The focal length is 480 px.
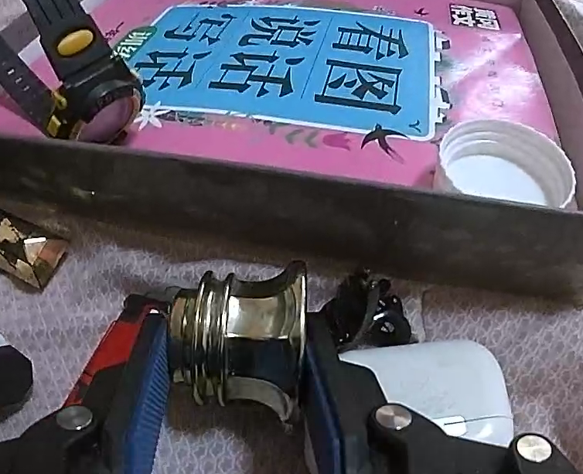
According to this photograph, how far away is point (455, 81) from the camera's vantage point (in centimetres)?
21.3

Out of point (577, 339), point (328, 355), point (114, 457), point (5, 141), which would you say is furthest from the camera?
point (5, 141)

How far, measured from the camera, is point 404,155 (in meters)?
0.179

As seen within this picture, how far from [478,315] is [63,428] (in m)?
0.125

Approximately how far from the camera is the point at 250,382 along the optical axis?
10.6 centimetres

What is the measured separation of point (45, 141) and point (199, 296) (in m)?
0.084

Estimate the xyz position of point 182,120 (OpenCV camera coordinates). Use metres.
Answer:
(-0.048, -0.051, 0.200)

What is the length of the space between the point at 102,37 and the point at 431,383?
0.159 meters

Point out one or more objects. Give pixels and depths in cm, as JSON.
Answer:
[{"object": "brass fitting", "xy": [241, 345], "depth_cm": 10.6}, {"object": "tray", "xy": [318, 229], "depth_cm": 14.6}, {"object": "watch", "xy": [86, 97], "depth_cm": 15.1}, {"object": "white cap", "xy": [508, 167], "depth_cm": 16.2}]

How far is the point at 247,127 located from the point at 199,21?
0.378 feet

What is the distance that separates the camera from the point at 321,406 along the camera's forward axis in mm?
90

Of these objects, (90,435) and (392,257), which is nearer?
(90,435)

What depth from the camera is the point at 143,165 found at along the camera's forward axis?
0.142 metres

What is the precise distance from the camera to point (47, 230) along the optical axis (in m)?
0.170

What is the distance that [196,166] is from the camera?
0.451ft

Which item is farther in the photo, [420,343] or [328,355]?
[420,343]

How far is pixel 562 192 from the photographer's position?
0.145 m

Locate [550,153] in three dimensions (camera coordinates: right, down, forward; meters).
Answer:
(0.096, -0.028, 0.154)
